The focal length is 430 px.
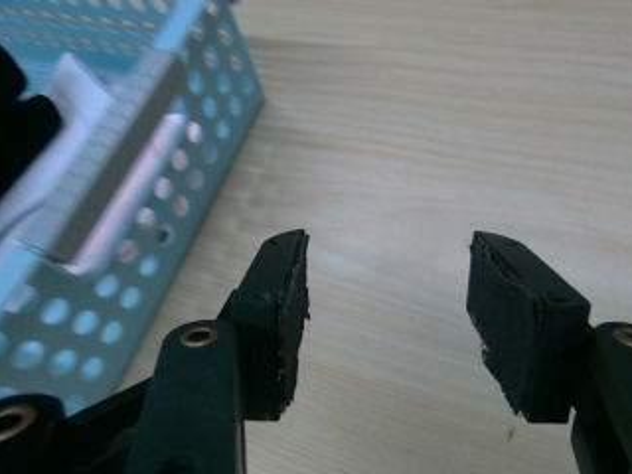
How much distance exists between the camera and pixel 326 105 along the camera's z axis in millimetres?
239

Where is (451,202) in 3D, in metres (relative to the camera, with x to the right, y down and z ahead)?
(0.063, -0.016, 0.195)

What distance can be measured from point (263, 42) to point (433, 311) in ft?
0.655

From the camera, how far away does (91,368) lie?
0.573ft

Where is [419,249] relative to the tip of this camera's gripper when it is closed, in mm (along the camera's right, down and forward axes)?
(29, -1, 78)

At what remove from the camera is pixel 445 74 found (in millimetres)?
229

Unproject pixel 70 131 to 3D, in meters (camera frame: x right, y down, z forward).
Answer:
(-0.127, -0.055, 0.233)

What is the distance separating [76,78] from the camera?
0.804ft

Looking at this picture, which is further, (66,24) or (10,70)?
(66,24)

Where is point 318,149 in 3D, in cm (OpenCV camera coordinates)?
(0.2, -4.6, 22.7)

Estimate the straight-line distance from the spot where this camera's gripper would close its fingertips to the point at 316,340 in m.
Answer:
0.083

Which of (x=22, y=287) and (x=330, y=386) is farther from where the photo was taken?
(x=330, y=386)

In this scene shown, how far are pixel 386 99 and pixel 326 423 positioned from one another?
164 mm

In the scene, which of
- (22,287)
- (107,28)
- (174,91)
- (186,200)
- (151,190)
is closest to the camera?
(22,287)

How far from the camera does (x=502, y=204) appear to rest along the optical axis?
189 millimetres

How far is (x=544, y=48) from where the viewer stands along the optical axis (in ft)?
0.727

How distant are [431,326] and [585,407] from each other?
0.111 meters

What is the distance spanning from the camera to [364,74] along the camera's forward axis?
0.796 feet

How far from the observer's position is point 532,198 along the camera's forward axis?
187 millimetres

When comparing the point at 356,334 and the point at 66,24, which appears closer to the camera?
the point at 356,334

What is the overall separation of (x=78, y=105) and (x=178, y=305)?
12.4 cm

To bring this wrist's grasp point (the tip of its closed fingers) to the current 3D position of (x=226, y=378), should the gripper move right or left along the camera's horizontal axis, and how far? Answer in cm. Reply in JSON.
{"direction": "left", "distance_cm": 3.0}

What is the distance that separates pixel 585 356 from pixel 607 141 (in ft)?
0.552

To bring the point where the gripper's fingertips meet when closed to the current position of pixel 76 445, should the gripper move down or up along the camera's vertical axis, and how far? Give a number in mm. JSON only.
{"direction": "down", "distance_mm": 22}

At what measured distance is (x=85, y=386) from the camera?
0.174 metres

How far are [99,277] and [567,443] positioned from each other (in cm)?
18.0

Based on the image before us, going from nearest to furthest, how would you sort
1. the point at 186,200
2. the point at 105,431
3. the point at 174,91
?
the point at 105,431, the point at 174,91, the point at 186,200
